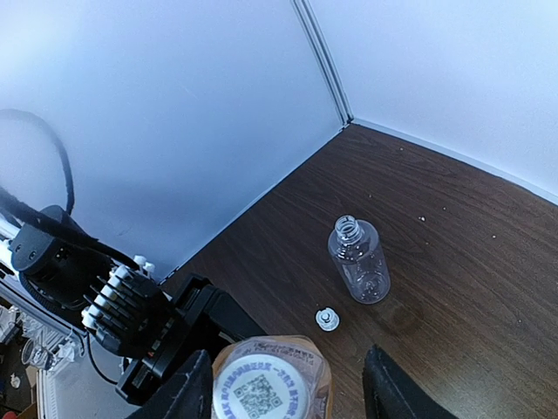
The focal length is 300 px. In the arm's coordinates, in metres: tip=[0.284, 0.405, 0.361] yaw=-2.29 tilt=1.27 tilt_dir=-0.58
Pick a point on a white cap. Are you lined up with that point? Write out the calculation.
White cap: pixel (326, 318)
Going straight down, the gripper lands at: (288, 366)
Offset right in the picture ≈ -0.071 m (measured parallel to the ground, though from here the point appears right of the landing spot)
Offset up in the picture ≈ 0.172 m
Picture right, in the arm's axes = (cos(yaw), sin(yaw)) = (cos(-2.29), sin(-2.29)) = (-0.659, -0.752)
Picture up, in the arm's axes = (-sin(yaw), cos(yaw)) = (0.752, -0.659)
Move = offset right · picture right + offset up · picture up = -0.071 · (-0.659, -0.752) + 0.172 · (0.752, -0.659) = (0.176, -0.060) m
Target = tip + move = (0.284, 0.405) + (0.176, -0.060) = (0.460, 0.345) m
Distance to move = √(0.176² + (-0.060)²) = 0.186 m
Lined up (within 0.02 m)? 0.186 ≥ 0.02, so no
